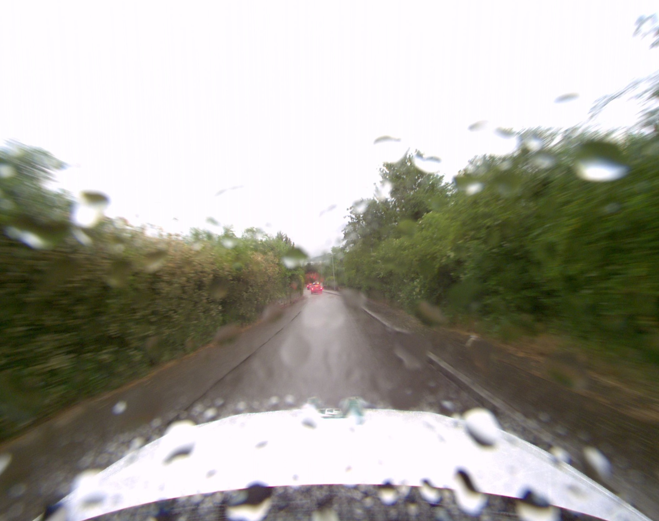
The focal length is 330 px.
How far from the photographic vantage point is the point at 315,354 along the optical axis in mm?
7475

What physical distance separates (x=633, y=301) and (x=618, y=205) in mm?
1339

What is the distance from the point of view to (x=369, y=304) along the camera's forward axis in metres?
23.9

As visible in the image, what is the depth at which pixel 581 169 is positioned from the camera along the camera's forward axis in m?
4.13

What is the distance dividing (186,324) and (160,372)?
4.06 feet

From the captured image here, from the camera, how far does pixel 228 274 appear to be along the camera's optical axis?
963 cm

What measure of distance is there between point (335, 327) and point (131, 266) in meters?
8.45

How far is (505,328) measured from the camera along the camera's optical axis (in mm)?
6715

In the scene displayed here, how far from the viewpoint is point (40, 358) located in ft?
11.7

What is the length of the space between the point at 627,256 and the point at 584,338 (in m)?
1.68

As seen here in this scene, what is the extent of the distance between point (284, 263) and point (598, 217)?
787 inches

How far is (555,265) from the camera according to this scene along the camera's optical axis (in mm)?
4921

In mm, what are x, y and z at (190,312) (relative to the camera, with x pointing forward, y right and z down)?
(7484, -3201, 1186)

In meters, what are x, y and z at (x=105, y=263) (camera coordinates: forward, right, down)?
(4.10, -2.79, 0.05)

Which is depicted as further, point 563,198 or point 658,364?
point 563,198

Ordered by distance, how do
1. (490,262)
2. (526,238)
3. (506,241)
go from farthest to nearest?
(490,262) → (506,241) → (526,238)

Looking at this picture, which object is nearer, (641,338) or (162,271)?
(641,338)

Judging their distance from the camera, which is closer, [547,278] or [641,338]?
[641,338]

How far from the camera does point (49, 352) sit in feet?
11.8

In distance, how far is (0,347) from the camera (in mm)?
3223

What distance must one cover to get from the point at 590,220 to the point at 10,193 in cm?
597

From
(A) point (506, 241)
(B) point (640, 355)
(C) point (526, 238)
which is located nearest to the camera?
(B) point (640, 355)

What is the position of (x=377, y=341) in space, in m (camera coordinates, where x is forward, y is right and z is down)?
(8.95, 1.31, 2.23)
